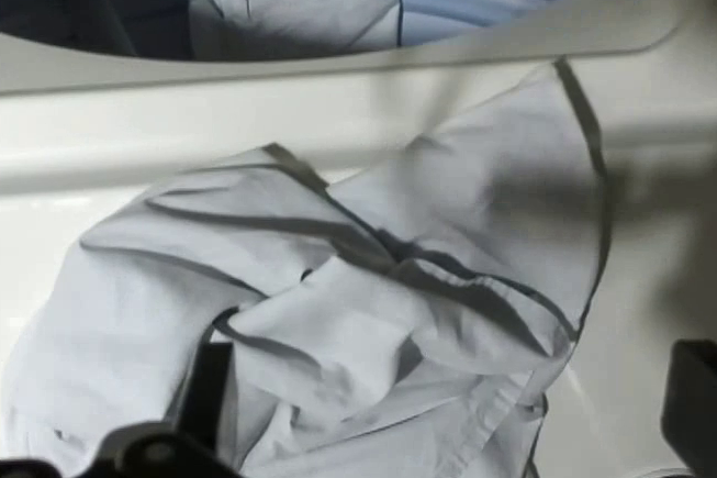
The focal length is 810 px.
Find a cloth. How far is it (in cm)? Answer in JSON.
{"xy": [404, 277], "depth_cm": 37.5}
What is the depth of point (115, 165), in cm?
41.2
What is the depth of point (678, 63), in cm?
41.3
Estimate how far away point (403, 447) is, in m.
0.454
